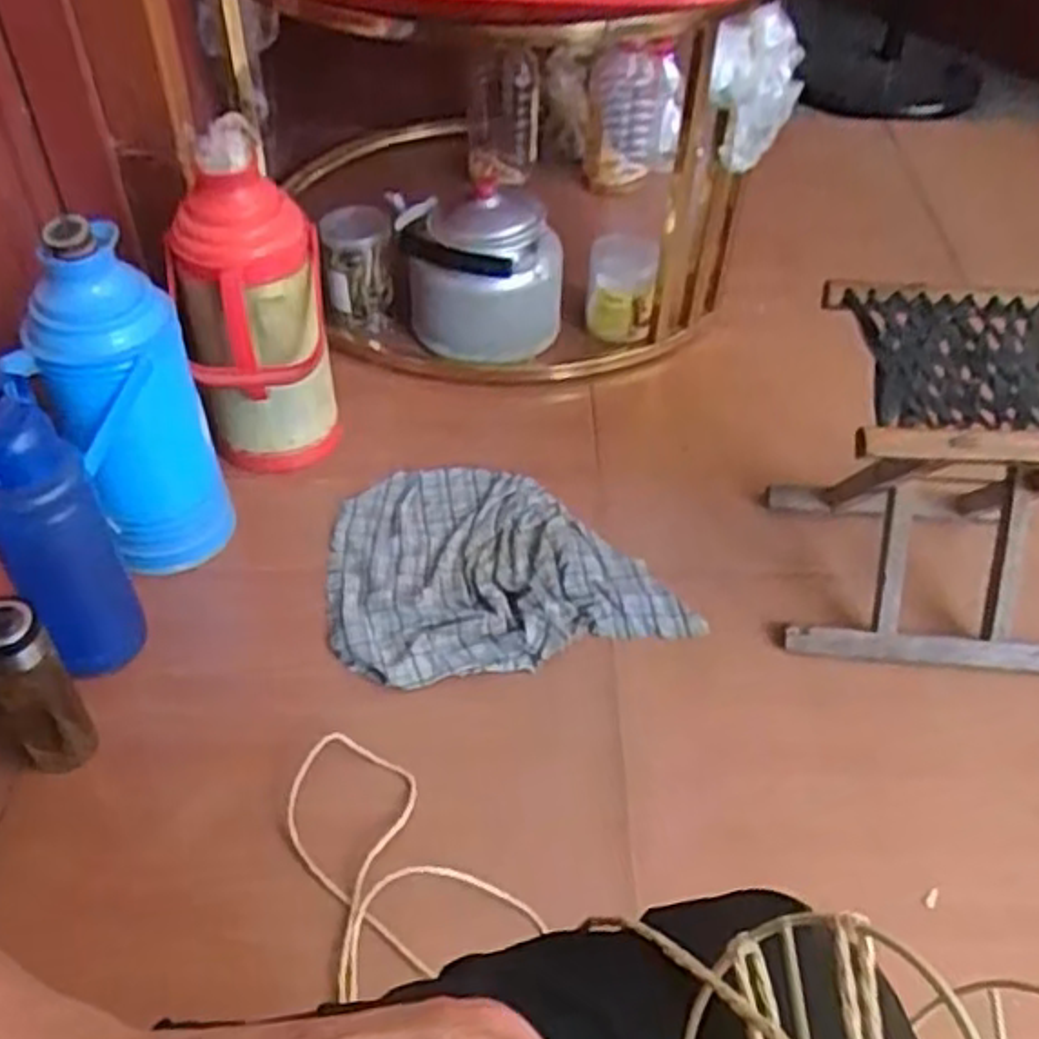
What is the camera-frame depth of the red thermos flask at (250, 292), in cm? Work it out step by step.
Edge pixels: (224, 114), (268, 473)
Physical size across the view ≈ 40.4 cm
Apparent size = √((268 − 224)² + (473 − 114)²) = 362 px
Focal length ≈ 1020 px
Depth = focal length × physical size / apparent size = 1020 × 40.4 / 362 = 113.8 cm
